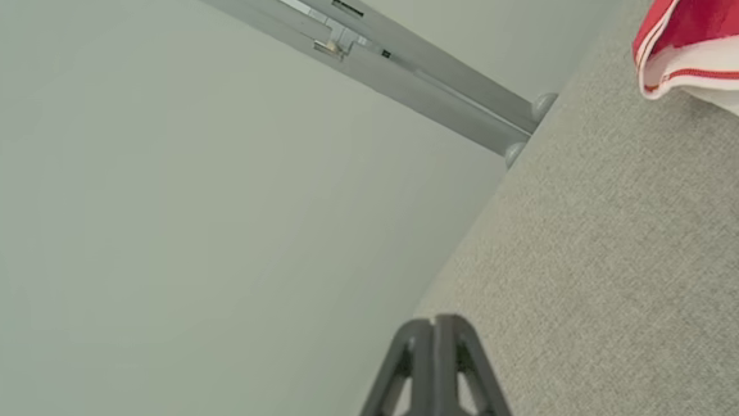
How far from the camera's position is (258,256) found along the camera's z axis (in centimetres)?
67.9

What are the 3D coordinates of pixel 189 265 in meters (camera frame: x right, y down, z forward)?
(-0.190, 0.062, 0.676)

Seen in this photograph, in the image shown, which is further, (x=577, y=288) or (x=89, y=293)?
(x=89, y=293)

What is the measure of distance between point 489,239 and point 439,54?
230mm

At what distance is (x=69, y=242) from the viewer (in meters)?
0.650

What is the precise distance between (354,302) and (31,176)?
1.126 feet

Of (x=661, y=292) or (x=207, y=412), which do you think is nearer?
(x=661, y=292)

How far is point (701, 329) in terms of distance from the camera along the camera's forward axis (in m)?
0.225

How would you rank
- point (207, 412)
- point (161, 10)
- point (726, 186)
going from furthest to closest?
point (207, 412), point (161, 10), point (726, 186)

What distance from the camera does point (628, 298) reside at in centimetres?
26.9

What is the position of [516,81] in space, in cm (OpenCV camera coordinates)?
(14.1, -12.0, 61.4)

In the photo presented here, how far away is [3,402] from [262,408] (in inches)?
11.55

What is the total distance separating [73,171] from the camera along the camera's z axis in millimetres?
622

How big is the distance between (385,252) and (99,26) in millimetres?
339

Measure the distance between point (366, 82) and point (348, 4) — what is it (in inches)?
2.70

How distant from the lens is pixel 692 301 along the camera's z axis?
0.773 feet

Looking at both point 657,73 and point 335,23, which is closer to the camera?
point 657,73

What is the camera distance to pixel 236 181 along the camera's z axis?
0.642 meters

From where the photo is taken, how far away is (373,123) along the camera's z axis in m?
0.624

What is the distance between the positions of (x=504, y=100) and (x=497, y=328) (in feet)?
1.016

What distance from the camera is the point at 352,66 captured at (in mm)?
596

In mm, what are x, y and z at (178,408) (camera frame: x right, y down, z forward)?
(-232, 245, 756)

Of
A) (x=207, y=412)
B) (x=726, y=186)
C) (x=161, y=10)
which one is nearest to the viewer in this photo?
(x=726, y=186)
